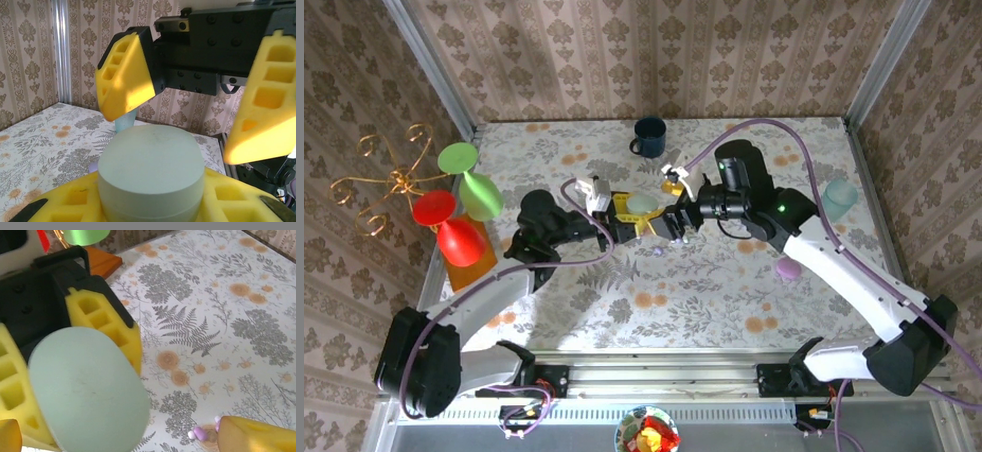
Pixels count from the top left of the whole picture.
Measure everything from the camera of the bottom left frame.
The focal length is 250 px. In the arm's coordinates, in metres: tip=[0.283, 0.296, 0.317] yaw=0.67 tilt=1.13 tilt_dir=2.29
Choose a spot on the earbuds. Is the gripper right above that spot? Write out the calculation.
Earbuds: pixel (199, 432)
Going straight down, the gripper lands at: (120, 430)
Error right in the image: about 0.085 m
Error up in the image: about 0.085 m
Image right, in the arm's axes = (cos(yaw), sin(yaw)) = (cos(0.67), sin(0.67)) = (0.784, 0.621)
Image up, in the arm's axes = (-sin(yaw), cos(yaw)) = (-0.621, 0.784)
Move = error right * image right + error up * image up = 0.085 * (0.784, 0.621) + 0.085 * (-0.621, 0.784) = (0.014, 0.119) m
Target = tip + move = (0.283, 0.296) + (0.014, 0.119) = (0.297, 0.415) m
Distance to move = sqrt(0.014^2 + 0.119^2) = 0.120 m
Lined up (within 0.02 m)? 0.120 >= 0.02, so no
